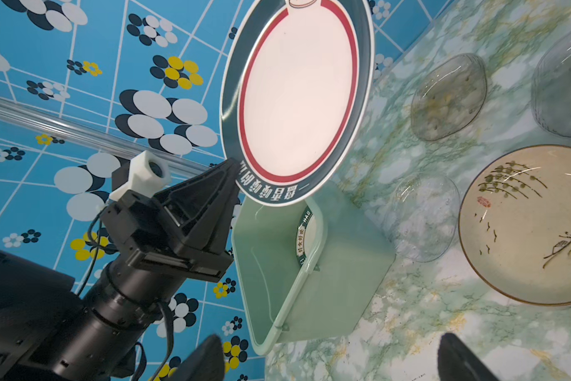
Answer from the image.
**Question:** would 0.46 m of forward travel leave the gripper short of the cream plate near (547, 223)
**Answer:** No.

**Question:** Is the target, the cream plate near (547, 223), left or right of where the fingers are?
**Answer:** Measured against the claw, the cream plate near (547, 223) lies right.

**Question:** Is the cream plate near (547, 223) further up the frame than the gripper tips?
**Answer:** Yes.

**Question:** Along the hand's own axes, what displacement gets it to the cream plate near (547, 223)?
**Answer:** Using the gripper's own axes, the move from the fingertips to the cream plate near (547, 223) is 0.270 m right, 0.095 m down and 0.225 m forward.

